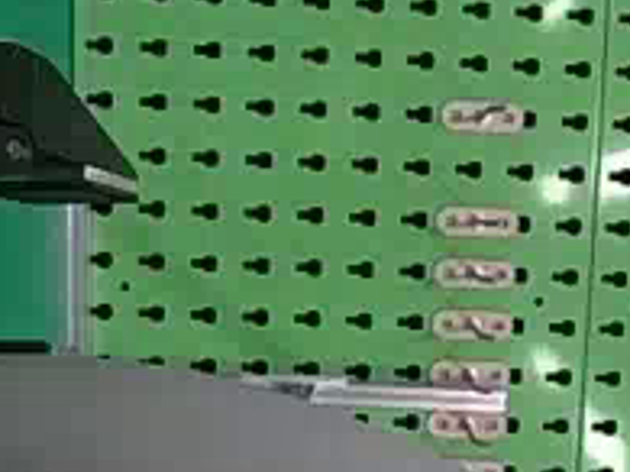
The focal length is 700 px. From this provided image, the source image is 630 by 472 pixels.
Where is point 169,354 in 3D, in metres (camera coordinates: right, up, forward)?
(-0.131, -0.109, 0.660)

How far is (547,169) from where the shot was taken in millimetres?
627

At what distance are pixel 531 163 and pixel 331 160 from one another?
0.184 metres

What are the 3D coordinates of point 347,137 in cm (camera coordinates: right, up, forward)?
(3.2, 8.9, 64.6)

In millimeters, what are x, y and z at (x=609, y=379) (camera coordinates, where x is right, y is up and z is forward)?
(283, -138, 634)

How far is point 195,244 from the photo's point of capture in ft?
2.159

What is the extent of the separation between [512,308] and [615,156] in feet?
0.562

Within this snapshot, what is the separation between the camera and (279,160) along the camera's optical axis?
65.1 cm

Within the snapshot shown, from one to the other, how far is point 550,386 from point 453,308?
0.118m

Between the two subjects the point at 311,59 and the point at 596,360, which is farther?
the point at 311,59

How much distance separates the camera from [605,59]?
62.3cm

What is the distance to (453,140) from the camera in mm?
636

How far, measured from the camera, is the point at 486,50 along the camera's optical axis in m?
0.633

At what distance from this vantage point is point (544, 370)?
624mm

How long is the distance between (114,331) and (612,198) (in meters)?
0.475

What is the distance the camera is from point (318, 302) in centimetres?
64.6

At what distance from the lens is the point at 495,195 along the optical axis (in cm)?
63.1

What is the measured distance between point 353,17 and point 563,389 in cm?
39.4

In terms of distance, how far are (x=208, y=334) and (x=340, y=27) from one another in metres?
0.304

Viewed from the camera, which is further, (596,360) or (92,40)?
(92,40)

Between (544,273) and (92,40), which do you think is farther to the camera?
(92,40)
